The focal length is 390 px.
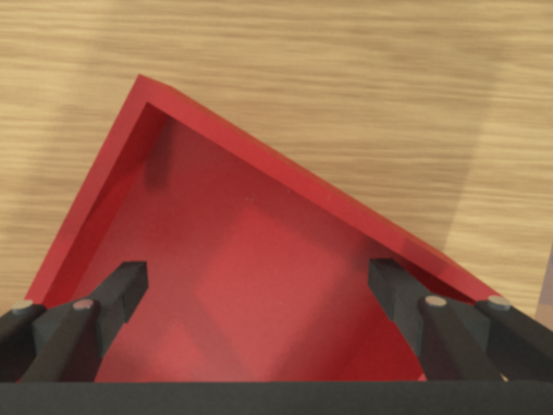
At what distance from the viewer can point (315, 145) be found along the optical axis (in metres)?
0.141

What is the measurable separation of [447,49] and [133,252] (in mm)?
132

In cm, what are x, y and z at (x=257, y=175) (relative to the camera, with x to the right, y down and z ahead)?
(-0.7, -1.1, 13.9)

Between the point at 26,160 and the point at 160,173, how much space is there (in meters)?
0.050

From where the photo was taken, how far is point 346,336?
15.5 centimetres

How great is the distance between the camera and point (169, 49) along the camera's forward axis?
0.131 metres

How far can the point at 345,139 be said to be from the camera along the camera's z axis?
14.1cm

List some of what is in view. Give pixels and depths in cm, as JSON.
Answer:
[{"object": "tray", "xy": [234, 256], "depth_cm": 14.5}]

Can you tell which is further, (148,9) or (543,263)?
(543,263)

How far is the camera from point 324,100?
0.450 feet

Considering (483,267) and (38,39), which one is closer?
(38,39)

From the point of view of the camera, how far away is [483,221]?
0.150 m

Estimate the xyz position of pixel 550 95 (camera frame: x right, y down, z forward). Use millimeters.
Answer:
(94, -39, 141)

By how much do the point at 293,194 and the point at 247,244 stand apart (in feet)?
0.083

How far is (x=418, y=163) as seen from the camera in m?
0.144

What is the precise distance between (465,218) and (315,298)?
0.063 metres

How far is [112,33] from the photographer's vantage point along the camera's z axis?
129mm
